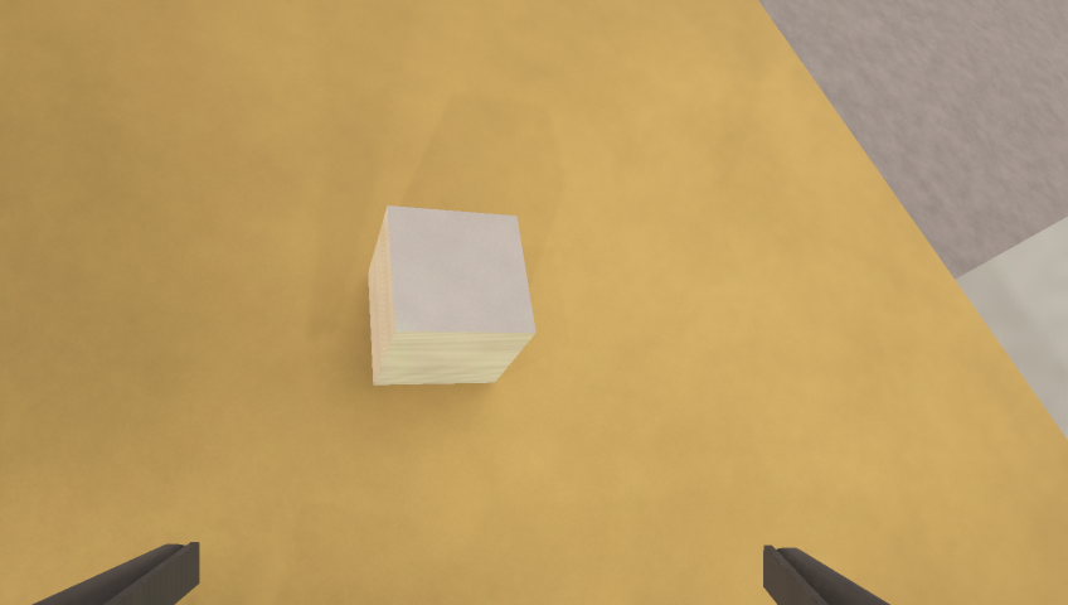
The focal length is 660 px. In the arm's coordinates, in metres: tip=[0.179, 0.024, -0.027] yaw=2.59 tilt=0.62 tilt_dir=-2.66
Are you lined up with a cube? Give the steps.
Cube: at (447, 296)
Spot straight below the gripper: (421, 591)
Offset right in the image ≈ -0.007 m, ignoring height (the point only appears right of the landing spot because of the viewpoint)
Offset up in the image ≈ 0.067 m
Image right, in the arm's axes = (cos(yaw), sin(yaw)) = (cos(2.59), sin(2.59)) = (-0.852, 0.524)
Image up, in the arm's axes = (-sin(yaw), cos(yaw)) = (-0.524, -0.852)
Move = offset right · image right + offset up · image up = -0.007 · (-0.852, 0.524) + 0.067 · (-0.524, -0.852) = (-0.029, -0.061) m
Goal = tip + move = (0.179, 0.024) + (-0.029, -0.061) = (0.150, -0.037) m
Distance to move = √((-0.029)² + (-0.061)²) = 0.068 m
Lined up (within 0.02 m)? 0.068 ≥ 0.02, so no
